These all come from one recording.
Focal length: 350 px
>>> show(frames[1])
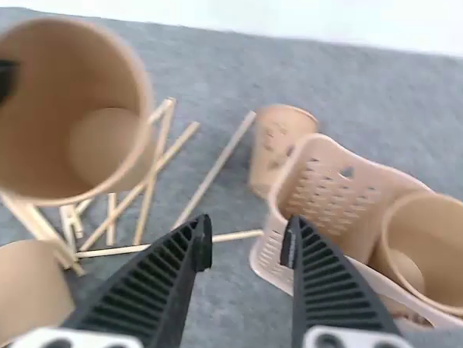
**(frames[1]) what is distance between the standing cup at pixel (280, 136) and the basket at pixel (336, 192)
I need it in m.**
0.095 metres

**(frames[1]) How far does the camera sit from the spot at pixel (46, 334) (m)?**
0.073 metres

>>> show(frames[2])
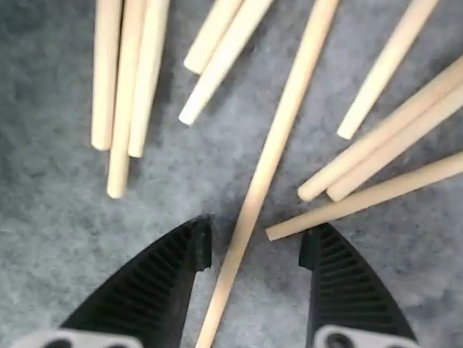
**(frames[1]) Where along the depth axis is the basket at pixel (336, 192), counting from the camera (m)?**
0.284 metres

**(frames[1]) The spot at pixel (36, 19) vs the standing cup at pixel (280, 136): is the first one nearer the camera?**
Yes

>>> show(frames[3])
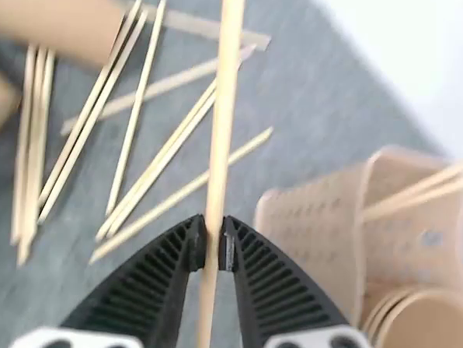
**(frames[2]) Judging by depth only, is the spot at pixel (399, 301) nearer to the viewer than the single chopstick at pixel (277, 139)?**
No

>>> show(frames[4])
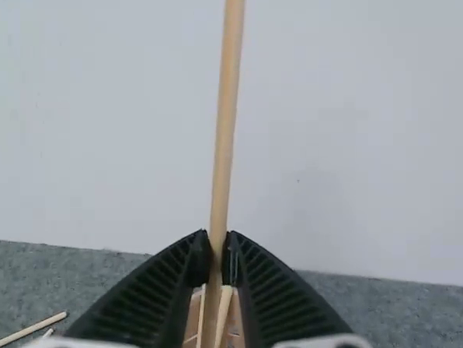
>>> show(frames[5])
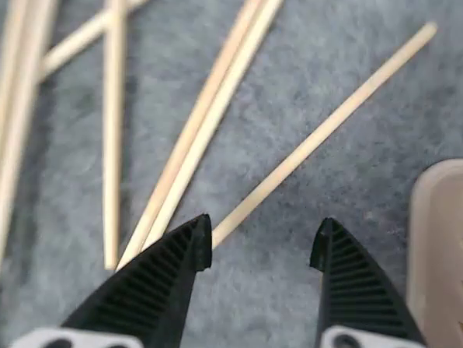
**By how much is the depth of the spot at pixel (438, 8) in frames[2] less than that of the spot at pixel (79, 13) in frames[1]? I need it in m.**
0.423 metres

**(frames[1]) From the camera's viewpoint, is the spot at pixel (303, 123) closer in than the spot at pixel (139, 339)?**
No

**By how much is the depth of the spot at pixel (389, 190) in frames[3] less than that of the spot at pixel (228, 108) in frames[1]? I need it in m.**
0.209 metres

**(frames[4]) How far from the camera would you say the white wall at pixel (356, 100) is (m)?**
0.319 metres

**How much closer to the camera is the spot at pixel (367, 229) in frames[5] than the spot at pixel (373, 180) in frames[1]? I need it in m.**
0.103 metres

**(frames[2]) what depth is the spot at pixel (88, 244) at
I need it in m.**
0.121 metres

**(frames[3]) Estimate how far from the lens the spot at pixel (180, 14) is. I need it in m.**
0.335 metres

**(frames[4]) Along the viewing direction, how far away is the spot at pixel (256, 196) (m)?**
0.384 metres

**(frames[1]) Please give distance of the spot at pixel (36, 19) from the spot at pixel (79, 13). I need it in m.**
0.430 metres

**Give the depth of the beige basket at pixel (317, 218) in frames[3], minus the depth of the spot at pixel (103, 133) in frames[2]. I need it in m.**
0.124 metres

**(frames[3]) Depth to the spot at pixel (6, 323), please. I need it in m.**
0.254 metres

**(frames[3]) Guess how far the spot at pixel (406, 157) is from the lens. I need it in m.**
0.199 metres

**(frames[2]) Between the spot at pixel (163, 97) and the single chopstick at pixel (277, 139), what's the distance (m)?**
0.035 metres

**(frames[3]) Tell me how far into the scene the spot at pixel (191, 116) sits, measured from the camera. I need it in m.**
0.322 metres

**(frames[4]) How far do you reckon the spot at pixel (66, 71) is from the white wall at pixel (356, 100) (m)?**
0.265 metres

